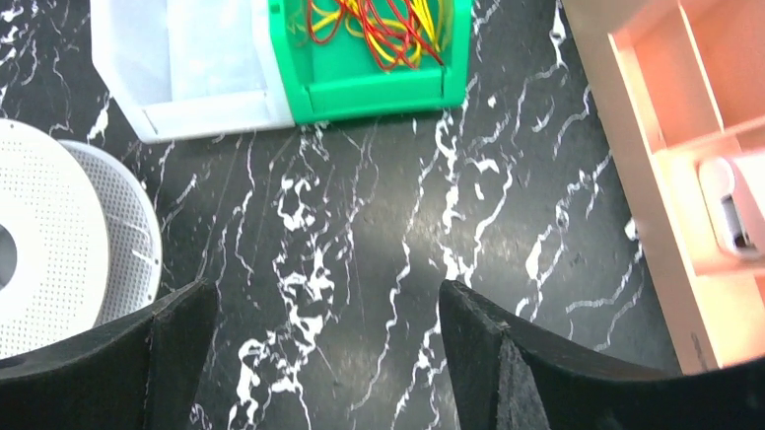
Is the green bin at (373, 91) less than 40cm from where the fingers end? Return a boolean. True
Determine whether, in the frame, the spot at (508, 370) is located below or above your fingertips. Below
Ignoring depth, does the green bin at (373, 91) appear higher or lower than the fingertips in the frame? Higher
